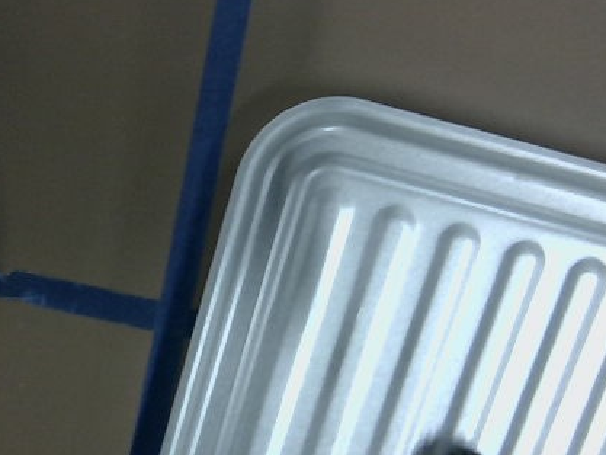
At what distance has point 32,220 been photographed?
0.656 ft

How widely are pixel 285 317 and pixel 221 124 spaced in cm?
6.2

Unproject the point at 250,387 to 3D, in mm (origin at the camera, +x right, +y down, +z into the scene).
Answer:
(-16, 50, 208)

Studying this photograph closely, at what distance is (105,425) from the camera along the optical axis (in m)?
0.210

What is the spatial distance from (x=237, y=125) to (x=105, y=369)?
0.087 metres

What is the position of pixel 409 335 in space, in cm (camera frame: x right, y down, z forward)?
(3.2, 3.3, 20.8)

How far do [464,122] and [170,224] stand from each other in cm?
9.2

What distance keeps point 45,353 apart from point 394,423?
0.112 meters

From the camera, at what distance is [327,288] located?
0.205 m

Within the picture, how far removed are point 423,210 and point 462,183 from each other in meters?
0.014

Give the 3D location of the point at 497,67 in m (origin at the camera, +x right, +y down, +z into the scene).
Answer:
(0.056, -0.046, 0.200)

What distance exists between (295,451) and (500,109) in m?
0.121

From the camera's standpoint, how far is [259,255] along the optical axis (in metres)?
0.202

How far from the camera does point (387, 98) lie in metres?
0.200

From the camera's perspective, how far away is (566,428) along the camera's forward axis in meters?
0.215

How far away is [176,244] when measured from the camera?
0.203m

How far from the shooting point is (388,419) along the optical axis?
0.696ft

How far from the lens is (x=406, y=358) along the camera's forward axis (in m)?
0.209
